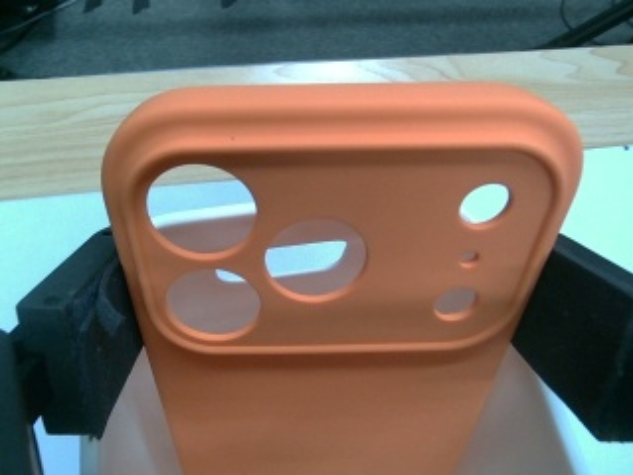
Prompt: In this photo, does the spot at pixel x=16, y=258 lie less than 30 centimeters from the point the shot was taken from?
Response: Yes.

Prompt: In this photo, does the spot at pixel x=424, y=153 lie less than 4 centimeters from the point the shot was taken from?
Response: No.

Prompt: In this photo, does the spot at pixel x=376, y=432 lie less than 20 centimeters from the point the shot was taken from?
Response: Yes.

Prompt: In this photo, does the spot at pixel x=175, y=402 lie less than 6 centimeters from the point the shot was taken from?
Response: No.

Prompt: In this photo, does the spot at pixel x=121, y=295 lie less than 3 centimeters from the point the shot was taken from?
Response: No.

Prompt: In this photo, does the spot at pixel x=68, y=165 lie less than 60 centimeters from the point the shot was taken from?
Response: Yes.

